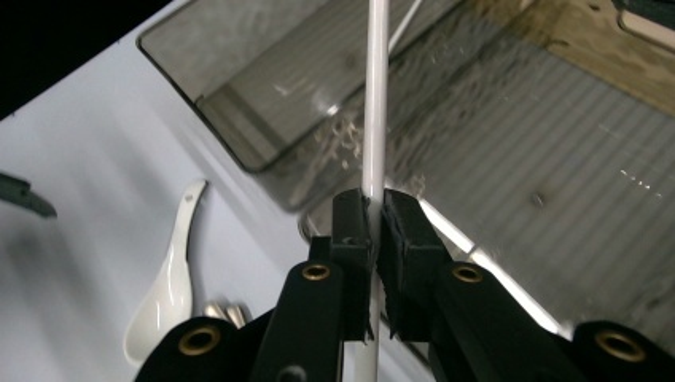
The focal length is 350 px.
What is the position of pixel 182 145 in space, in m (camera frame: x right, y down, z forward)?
(-0.136, -0.040, 0.302)

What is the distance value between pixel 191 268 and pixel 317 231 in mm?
98

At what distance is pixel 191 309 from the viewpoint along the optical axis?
0.797 feet

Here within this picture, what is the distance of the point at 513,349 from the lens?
5.0 centimetres

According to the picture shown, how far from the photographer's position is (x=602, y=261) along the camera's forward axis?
21.0 centimetres

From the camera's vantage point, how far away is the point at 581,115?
0.817ft

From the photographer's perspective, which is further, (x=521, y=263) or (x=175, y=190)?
(x=175, y=190)

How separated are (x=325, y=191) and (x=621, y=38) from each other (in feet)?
0.773

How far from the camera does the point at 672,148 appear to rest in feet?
0.751

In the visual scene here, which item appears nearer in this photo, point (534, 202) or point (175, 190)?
point (534, 202)

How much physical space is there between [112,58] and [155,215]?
0.663ft

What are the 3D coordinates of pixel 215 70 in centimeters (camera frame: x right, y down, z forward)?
(-10.8, -10.7, 30.7)

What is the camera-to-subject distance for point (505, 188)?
9.37 inches

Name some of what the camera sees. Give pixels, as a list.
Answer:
- chopstick (376, 96)

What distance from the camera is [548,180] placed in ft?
0.771

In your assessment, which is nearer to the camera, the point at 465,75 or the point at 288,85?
the point at 465,75

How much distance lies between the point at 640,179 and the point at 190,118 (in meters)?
0.348

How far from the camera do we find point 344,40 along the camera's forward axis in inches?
12.38
